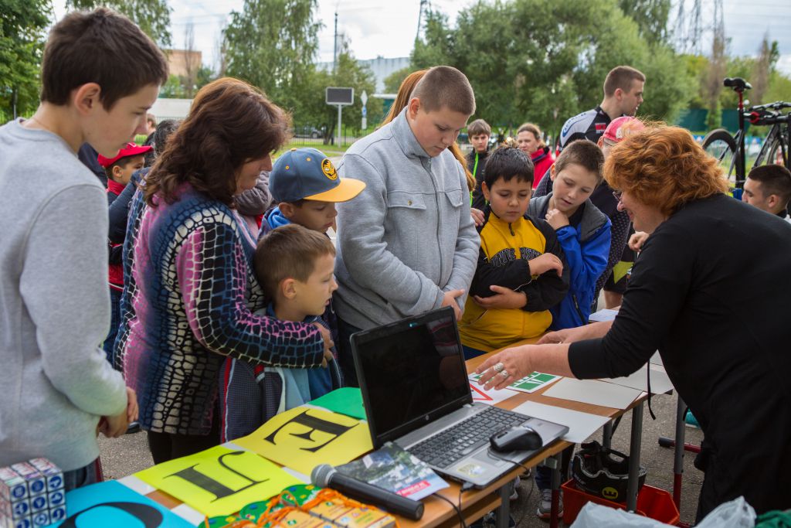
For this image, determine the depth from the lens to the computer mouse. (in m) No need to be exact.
Approximately 1.8 m.
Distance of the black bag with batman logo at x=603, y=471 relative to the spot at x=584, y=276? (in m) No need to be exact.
Approximately 0.6 m.
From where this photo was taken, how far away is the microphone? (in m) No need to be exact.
Approximately 1.6 m.
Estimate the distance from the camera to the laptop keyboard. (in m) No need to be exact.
Approximately 1.9 m.
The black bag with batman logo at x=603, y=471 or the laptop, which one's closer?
The laptop.
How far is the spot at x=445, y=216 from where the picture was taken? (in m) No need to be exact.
Approximately 2.4 m.
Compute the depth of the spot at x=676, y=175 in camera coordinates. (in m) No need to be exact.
Approximately 1.9 m.
